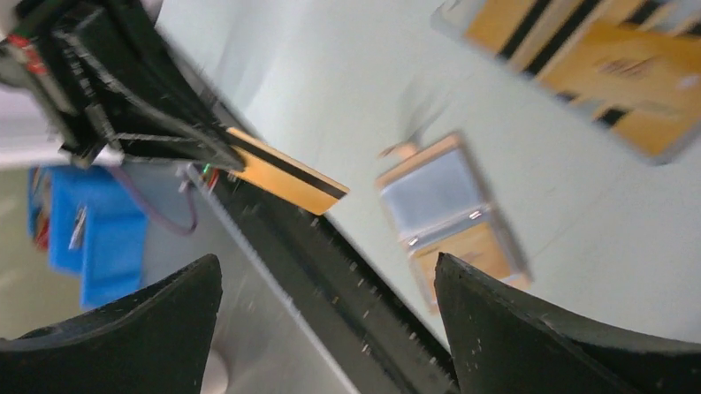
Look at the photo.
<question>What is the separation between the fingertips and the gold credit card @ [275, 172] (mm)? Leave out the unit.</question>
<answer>118</answer>
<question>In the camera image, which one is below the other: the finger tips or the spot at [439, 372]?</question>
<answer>the spot at [439, 372]</answer>
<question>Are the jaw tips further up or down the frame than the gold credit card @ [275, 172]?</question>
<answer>down</answer>
